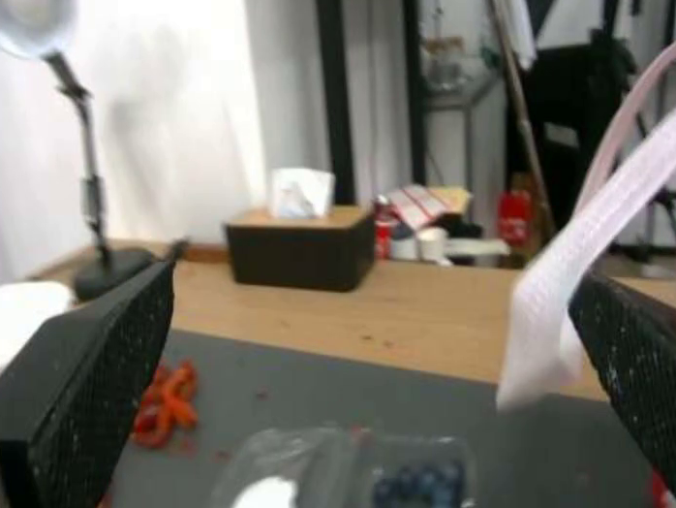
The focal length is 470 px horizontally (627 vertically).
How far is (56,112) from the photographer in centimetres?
102.1

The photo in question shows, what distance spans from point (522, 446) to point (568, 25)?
7.658 ft

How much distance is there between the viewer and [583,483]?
14.70 inches

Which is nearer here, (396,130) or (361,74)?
(361,74)

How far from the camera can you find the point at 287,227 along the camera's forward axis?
71.6 centimetres

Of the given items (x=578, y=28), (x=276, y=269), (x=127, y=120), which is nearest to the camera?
(x=276, y=269)

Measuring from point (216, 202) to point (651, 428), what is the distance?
829 mm

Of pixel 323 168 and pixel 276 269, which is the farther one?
pixel 323 168

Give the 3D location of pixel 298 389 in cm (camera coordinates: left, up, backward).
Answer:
(4.4, -11.3, -52.3)

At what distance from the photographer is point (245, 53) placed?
0.793m

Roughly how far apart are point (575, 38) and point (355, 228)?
2.126 meters

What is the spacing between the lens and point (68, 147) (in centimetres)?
103.6

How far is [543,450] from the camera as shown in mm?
406

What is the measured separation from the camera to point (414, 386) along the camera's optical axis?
19.73 inches

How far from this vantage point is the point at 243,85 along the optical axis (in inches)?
31.91

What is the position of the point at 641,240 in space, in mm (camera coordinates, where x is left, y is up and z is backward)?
(-1499, 48, -2335)

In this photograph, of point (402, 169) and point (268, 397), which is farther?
point (402, 169)

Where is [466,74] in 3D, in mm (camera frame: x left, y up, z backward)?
(-526, 553, -1937)

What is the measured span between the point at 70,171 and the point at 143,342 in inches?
44.03

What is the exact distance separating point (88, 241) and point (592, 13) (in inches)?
90.34

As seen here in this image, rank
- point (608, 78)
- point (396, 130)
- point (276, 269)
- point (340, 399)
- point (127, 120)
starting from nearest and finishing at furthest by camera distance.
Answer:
point (340, 399), point (276, 269), point (127, 120), point (396, 130), point (608, 78)

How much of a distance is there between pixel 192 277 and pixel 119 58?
1.207ft

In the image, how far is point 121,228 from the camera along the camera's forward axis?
3.399 feet
